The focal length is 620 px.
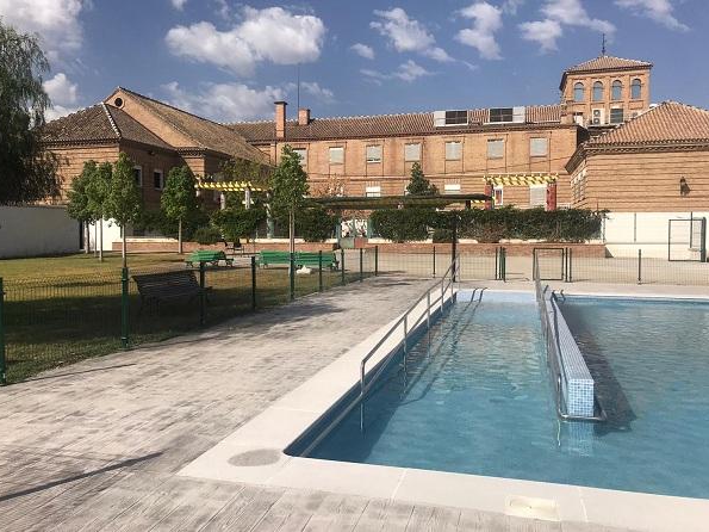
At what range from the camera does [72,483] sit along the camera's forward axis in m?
4.73

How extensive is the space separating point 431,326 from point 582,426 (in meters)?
6.66

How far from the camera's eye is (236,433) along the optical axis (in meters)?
5.89

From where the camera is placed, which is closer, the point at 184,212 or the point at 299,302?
the point at 299,302

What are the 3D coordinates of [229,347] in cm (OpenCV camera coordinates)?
(-210, 137, 1042)

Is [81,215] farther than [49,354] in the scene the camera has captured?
Yes

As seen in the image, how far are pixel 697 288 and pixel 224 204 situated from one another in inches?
1498

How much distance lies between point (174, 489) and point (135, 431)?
5.40ft

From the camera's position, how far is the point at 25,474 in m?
4.93

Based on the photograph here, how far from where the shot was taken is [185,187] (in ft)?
130

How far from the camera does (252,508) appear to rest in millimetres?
4251

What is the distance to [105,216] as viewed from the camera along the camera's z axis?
1225 inches

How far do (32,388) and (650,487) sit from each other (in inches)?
276

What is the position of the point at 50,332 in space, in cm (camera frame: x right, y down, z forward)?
(-565, 123, 1150)

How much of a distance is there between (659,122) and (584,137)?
51.4ft

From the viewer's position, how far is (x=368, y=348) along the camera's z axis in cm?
1016

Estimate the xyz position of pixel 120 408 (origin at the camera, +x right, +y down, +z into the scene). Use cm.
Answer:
(-257, 157, 682)

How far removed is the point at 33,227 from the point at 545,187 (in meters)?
40.4

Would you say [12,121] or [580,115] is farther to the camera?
[580,115]

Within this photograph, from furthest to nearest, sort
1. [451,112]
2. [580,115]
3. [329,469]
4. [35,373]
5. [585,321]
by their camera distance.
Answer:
[580,115] → [451,112] → [585,321] → [35,373] → [329,469]

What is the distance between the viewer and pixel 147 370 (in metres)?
8.71

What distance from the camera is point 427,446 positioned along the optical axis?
6.61m

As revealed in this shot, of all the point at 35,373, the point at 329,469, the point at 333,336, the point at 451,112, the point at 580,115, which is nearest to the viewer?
the point at 329,469
